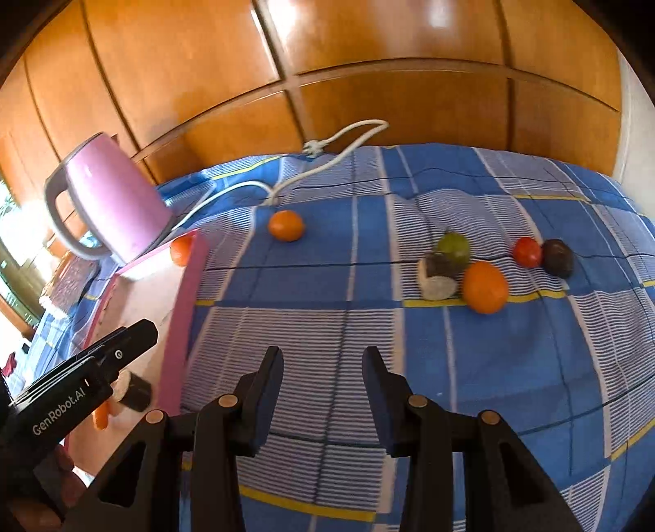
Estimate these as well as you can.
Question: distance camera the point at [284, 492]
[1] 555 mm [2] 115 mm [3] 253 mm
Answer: [2] 115 mm

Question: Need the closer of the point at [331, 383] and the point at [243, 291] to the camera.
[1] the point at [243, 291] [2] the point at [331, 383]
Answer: [2] the point at [331, 383]

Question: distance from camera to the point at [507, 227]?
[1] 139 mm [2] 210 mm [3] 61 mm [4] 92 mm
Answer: [2] 210 mm

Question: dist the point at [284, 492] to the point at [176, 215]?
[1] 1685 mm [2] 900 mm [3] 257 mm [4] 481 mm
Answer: [4] 481 mm

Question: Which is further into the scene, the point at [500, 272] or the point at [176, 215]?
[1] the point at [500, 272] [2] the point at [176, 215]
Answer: [2] the point at [176, 215]

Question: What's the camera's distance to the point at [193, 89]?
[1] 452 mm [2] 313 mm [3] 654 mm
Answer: [2] 313 mm

